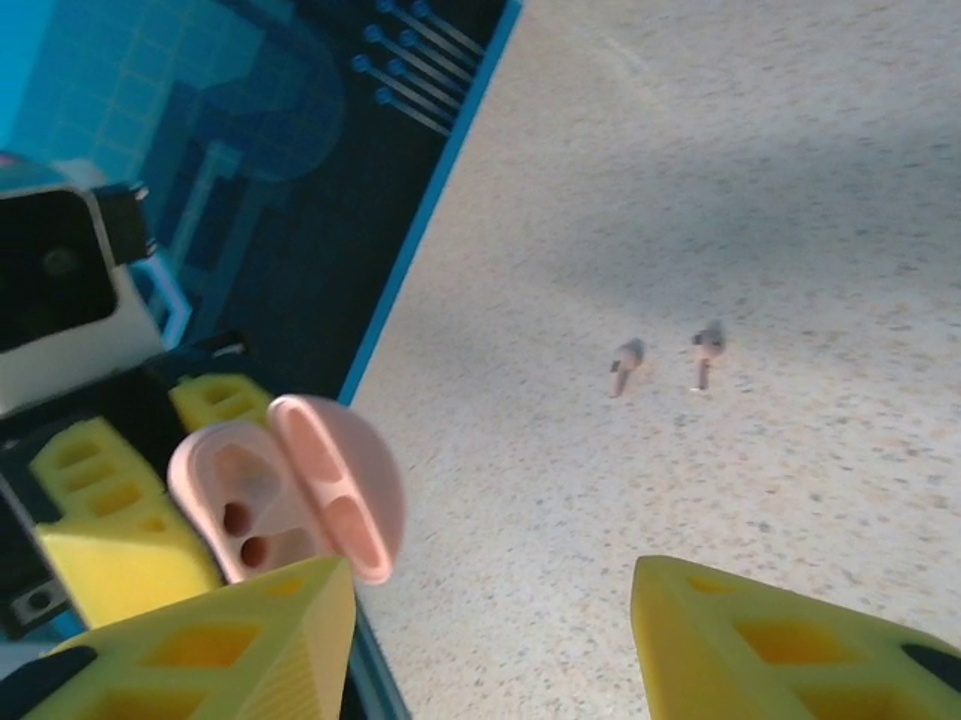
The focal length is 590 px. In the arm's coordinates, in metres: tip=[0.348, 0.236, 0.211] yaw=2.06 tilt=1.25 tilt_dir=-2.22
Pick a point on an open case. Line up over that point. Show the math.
Open case: pixel (248, 503)
Spot straight below the gripper: (958, 669)
Offset right in the image ≈ -0.055 m
Offset up in the image ≈ 0.024 m
Image right, in the arm's axes = (cos(yaw), sin(yaw)) = (cos(2.06), sin(2.06)) = (-0.470, 0.883)
Image up, in the arm's axes = (-sin(yaw), cos(yaw)) = (-0.883, -0.470)
Move = offset right × image right + offset up × image up = -0.055 × (-0.470, 0.883) + 0.024 × (-0.883, -0.470) = (0.005, -0.060) m
New position = tip + move = (0.348, 0.236) + (0.005, -0.060) = (0.353, 0.176) m
Distance to move = √(0.005² + (-0.060)²) = 0.060 m
Lined up to begin with (within 0.02 m)? 0.060 ≥ 0.02, so no
